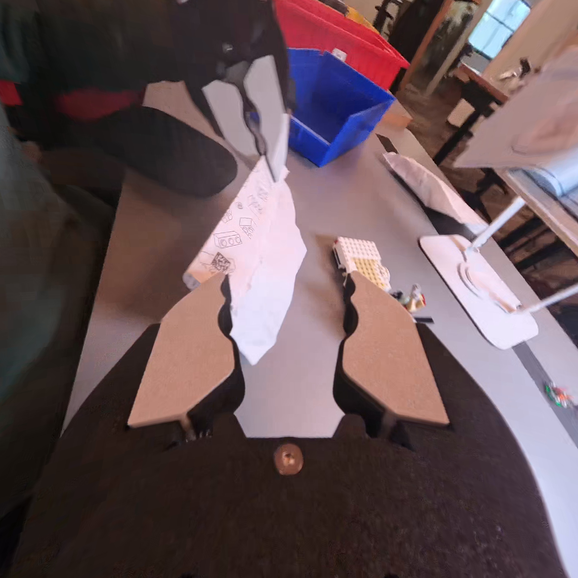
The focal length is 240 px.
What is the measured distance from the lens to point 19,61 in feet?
0.849

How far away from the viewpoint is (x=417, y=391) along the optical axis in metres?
0.067

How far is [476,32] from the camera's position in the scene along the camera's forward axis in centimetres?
433.2

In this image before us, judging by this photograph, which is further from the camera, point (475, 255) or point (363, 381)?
point (475, 255)

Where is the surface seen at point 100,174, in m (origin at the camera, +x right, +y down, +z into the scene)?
(-0.297, -0.181, 0.383)

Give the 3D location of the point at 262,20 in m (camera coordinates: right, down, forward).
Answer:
(-0.020, -0.204, 0.184)

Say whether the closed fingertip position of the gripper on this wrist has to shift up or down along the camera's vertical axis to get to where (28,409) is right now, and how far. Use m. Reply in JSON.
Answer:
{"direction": "down", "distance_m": 0.092}

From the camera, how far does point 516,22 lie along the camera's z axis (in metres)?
4.224

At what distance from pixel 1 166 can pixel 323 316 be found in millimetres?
302

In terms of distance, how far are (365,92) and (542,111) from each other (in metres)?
0.390

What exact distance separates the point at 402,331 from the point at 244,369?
0.177 meters

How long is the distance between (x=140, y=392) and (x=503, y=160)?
18.15 inches

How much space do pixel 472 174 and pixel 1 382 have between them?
4.461 m

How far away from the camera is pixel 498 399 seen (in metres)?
0.321

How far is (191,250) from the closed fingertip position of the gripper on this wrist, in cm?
18.1

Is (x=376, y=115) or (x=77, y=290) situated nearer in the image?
(x=77, y=290)

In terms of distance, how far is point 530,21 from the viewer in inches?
128.26

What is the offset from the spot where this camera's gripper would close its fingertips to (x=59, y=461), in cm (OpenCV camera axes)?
(-4.9, 4.5, -9.2)

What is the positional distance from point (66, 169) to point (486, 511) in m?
0.548

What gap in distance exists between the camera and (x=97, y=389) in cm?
6.7

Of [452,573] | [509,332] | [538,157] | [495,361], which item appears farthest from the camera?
[509,332]

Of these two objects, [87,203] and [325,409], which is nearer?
[325,409]

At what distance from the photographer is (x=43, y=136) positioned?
1.998 ft

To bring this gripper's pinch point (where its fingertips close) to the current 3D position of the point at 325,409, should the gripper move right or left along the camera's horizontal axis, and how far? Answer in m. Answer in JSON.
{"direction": "right", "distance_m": 0.036}

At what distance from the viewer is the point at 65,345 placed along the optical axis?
19.7cm

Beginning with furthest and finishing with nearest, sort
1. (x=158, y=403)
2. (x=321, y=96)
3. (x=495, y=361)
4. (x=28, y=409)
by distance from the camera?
(x=321, y=96)
(x=495, y=361)
(x=28, y=409)
(x=158, y=403)

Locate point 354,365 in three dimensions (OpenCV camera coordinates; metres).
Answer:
(0.020, 0.023, 0.075)
